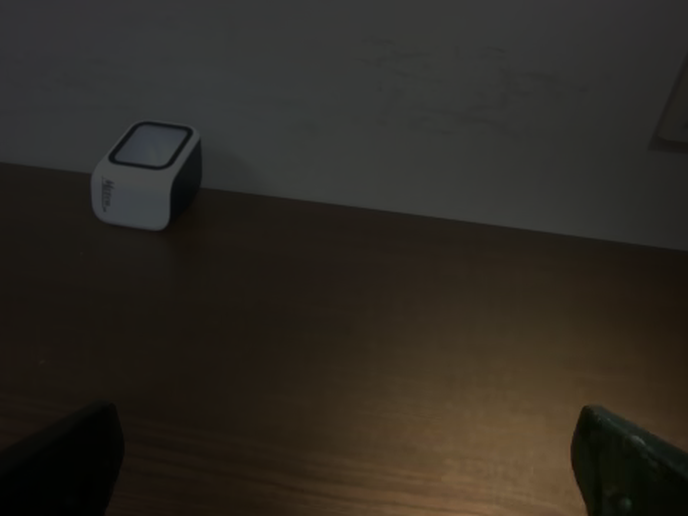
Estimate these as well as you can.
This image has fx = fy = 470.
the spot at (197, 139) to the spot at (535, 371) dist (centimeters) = 43.8
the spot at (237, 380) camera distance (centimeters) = 33.7
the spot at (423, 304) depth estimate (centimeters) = 44.8
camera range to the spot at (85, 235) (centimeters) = 49.2
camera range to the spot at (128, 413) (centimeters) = 30.1
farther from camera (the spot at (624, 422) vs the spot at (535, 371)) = spot at (535, 371)
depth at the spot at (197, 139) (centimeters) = 54.8
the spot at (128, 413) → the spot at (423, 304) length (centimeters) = 26.7
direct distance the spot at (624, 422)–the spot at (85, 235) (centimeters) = 52.6
